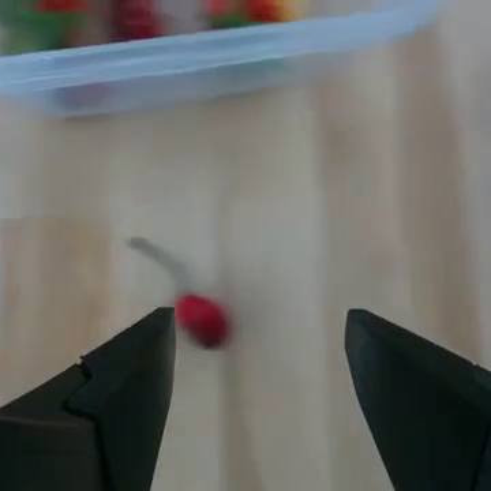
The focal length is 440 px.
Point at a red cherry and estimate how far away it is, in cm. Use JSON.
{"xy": [201, 318], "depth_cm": 16.8}
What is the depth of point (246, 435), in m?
0.182
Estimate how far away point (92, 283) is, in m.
0.178
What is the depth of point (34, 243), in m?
0.176
